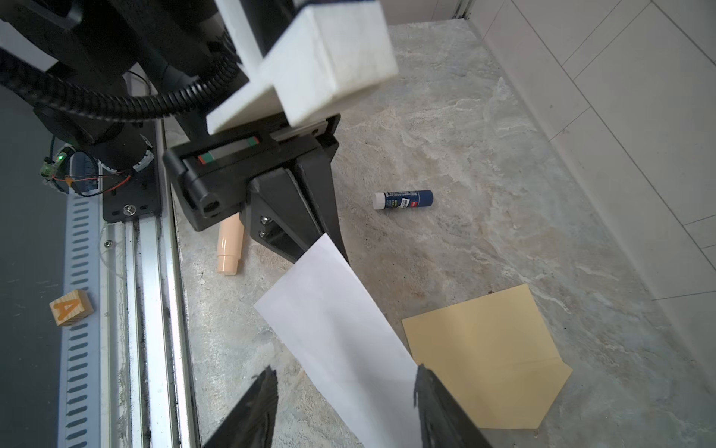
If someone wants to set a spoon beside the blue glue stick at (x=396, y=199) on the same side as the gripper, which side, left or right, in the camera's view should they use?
left
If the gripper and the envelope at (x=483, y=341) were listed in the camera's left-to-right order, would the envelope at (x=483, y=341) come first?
no
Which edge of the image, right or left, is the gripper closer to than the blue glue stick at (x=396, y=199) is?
left
